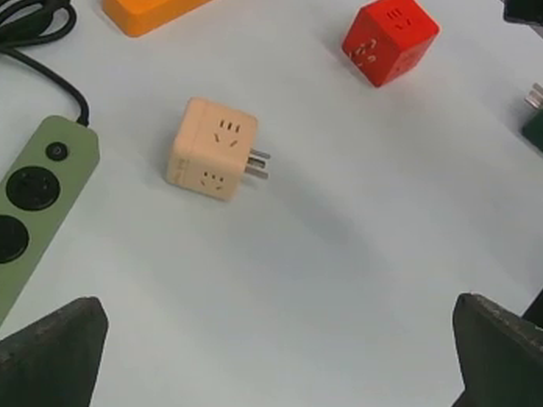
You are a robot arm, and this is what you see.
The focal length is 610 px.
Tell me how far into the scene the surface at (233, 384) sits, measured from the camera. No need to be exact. 44 centimetres
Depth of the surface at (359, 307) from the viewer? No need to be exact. 49 centimetres
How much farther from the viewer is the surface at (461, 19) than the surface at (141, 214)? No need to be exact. 21 centimetres
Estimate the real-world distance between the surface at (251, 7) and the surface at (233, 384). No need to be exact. 37 centimetres
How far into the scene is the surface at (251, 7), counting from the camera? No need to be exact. 62 centimetres
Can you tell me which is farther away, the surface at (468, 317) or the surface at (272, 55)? The surface at (272, 55)
